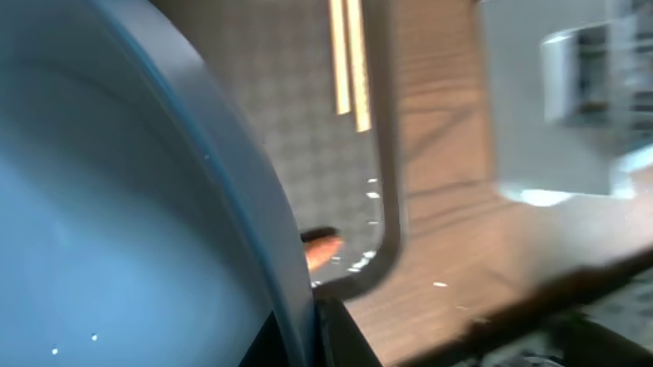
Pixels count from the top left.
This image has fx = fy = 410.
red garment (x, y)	Can't see any red garment
